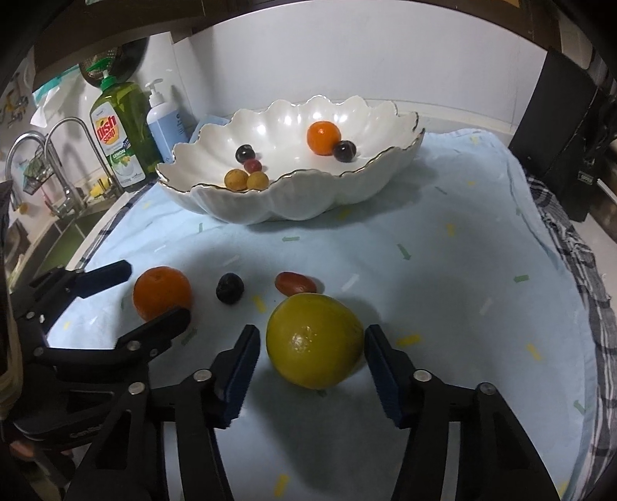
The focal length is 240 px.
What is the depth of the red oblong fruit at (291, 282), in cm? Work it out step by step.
Real size ≈ 2.6 cm
Edges: (275, 285), (314, 280)
Size in pixels = √((314 - 275)² + (285 - 280)²) = 39 px
Depth = focal length · real size / size in pixels = 240 · 2.6 / 39 = 16.0 cm
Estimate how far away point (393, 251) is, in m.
0.170
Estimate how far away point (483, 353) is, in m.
0.108
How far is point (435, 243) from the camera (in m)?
0.169
